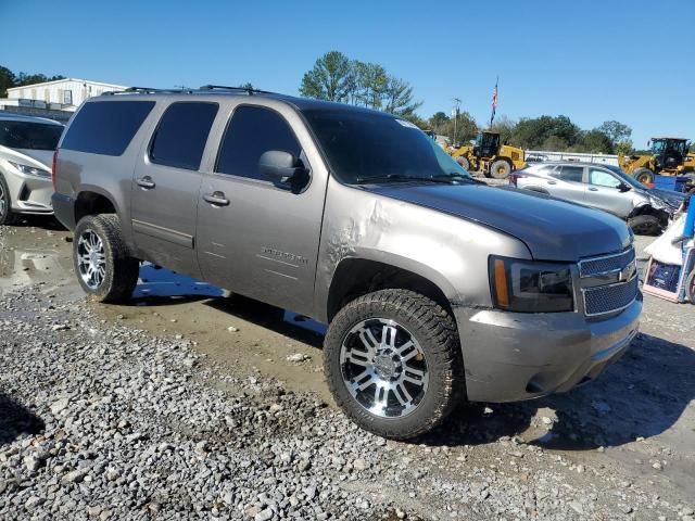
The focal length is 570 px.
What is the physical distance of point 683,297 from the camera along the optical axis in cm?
720

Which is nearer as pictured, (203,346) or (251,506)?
(251,506)

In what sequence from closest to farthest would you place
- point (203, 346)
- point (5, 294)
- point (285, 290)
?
1. point (285, 290)
2. point (203, 346)
3. point (5, 294)

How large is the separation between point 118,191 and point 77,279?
159cm

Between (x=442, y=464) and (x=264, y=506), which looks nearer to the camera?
(x=264, y=506)

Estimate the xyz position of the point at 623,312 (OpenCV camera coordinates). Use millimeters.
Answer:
(1628, 304, 3354)

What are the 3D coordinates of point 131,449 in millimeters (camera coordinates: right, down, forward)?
(-1143, 1005, 3020)

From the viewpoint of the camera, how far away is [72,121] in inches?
228

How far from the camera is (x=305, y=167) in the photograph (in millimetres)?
3684

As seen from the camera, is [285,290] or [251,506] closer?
[251,506]

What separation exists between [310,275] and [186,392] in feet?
3.73

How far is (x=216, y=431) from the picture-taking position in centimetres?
328

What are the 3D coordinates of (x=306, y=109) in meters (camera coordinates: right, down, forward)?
(-0.29, -1.06, 4.00)

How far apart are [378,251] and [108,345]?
2460mm

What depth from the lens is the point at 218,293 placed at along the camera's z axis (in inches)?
242

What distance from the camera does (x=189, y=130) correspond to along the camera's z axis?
14.9 feet

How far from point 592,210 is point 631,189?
1166 centimetres

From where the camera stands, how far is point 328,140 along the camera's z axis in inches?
151

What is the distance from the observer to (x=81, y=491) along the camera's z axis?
2656mm

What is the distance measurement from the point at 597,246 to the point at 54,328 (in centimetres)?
418

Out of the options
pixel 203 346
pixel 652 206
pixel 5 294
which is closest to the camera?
pixel 203 346

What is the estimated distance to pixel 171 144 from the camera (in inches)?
183

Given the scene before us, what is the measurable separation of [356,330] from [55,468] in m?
1.71
